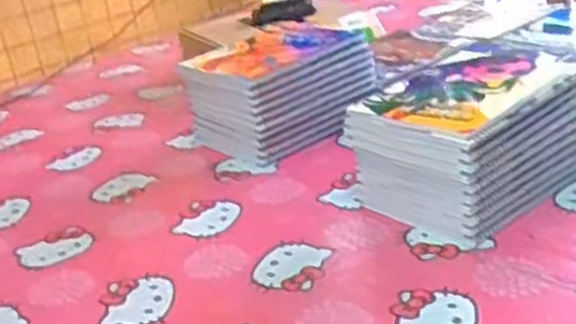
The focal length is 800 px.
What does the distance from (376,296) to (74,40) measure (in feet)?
3.63

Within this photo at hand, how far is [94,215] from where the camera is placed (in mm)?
960

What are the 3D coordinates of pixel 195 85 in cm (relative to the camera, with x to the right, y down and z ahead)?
(-12.3, -10.2, 108.2)

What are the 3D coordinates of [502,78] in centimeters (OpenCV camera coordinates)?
(21.8, -8.6, 81.1)

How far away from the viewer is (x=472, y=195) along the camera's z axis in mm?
734

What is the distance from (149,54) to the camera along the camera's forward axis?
1610 mm

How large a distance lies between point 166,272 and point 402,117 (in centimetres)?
27.5

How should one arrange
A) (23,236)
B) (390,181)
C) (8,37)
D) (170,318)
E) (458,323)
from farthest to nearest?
(8,37)
(23,236)
(390,181)
(170,318)
(458,323)

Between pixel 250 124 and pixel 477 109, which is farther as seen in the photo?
pixel 250 124

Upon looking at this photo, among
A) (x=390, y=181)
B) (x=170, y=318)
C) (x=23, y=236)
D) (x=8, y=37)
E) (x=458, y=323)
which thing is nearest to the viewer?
(x=458, y=323)

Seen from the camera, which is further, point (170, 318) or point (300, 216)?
point (300, 216)

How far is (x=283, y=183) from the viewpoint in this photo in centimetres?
95.1

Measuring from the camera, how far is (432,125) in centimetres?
74.7

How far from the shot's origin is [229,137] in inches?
41.02

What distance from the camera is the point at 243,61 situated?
100.8 cm

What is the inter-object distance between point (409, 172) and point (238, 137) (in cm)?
29.1

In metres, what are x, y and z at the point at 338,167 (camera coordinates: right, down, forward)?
(0.061, 0.007, 0.971)

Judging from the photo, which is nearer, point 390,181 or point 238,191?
point 390,181

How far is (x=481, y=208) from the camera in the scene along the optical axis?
74.6 cm

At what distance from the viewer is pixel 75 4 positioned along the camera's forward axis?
5.326ft

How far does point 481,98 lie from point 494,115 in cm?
3.8

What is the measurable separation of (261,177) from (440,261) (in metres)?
0.31

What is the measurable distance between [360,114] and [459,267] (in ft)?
0.59
